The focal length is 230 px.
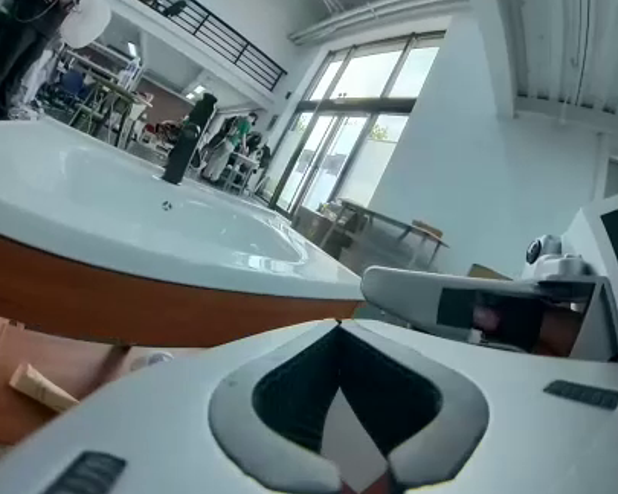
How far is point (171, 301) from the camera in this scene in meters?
0.204

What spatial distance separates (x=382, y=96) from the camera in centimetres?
325.6

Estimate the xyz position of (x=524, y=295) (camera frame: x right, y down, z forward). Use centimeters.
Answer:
(9.6, 2.6, 8.0)

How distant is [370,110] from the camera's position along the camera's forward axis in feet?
11.083

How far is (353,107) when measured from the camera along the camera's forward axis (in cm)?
365.3

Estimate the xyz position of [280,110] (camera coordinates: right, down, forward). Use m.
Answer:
(-0.774, -3.262, 4.976)

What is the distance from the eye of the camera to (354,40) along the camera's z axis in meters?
3.839

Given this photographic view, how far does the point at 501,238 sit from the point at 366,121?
280.3cm

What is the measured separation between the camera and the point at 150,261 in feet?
0.580

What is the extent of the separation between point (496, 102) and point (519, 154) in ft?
1.942

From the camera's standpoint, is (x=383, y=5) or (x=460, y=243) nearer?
(x=460, y=243)

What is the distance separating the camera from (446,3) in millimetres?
2073

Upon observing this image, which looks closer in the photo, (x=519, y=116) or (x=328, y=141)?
(x=519, y=116)

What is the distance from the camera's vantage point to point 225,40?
4149mm

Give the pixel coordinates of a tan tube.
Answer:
(45, 388)

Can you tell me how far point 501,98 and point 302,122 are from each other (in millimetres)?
4059

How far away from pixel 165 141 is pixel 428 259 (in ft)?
10.632

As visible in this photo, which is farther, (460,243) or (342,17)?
(342,17)
